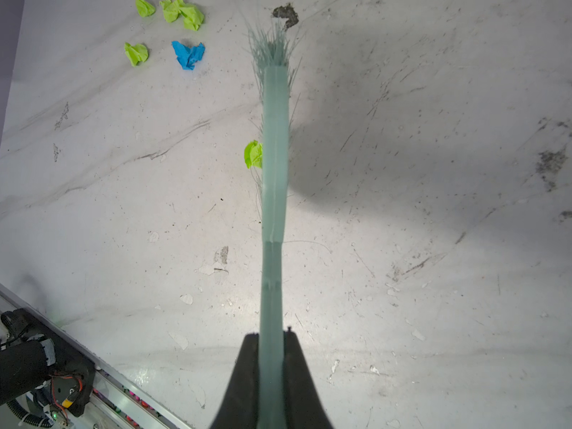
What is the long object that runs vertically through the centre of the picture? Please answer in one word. Brush
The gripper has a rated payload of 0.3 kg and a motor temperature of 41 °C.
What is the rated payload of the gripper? 0.3 kg
Range to the single yellow-green scrap at (137, 53)? 29.2 cm
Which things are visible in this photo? A mint brush, several yellow-green scraps, a blue scrap, a dark gripper, a marked pale surface, and some equipment with wires are visible.
Can you measure the blue scrap at (188, 54) to the spot at pixel (27, 287)? 43.9 cm
i need the depth for the blue scrap at (188, 54) 26.8 cm
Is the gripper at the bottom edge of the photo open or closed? Closed around an object
